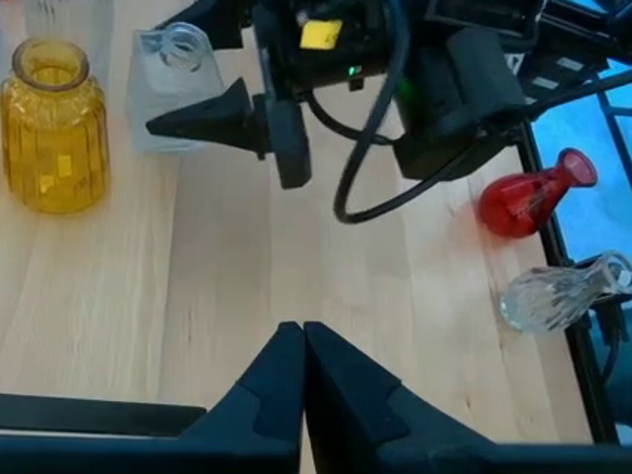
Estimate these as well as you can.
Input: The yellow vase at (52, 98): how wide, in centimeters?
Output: It measures about 5.3 cm.
